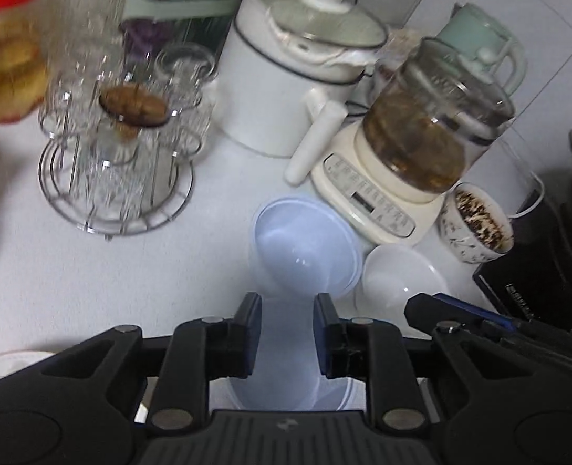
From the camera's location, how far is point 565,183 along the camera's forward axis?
0.797 metres

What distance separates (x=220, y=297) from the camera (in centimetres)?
36.3

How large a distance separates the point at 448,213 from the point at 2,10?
58.4 cm

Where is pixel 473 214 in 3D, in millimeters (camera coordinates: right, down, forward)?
(291, -25, 564)

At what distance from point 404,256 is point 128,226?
0.972 feet

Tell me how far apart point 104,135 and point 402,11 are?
2.927 feet

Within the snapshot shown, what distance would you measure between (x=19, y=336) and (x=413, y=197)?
46.6cm

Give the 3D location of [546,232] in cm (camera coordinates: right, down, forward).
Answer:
(50.9, 0.6, 65.1)

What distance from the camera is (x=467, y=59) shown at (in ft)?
1.329

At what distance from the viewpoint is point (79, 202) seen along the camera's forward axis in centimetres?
34.5

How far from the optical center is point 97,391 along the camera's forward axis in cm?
6.5

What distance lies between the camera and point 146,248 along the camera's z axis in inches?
14.09

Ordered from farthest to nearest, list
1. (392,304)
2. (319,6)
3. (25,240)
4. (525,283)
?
(525,283)
(392,304)
(319,6)
(25,240)

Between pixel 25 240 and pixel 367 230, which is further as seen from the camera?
pixel 367 230

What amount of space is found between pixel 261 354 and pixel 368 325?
257 mm

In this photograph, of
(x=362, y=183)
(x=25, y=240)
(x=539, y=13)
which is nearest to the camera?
(x=25, y=240)

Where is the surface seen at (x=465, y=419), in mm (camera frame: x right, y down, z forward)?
(31, 33, 58)

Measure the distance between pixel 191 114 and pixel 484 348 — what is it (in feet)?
1.106

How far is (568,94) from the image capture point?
710mm

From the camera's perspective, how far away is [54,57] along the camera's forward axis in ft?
1.188

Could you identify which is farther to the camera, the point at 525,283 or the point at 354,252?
the point at 525,283

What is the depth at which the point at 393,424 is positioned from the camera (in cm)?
6.0

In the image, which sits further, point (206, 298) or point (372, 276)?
point (372, 276)
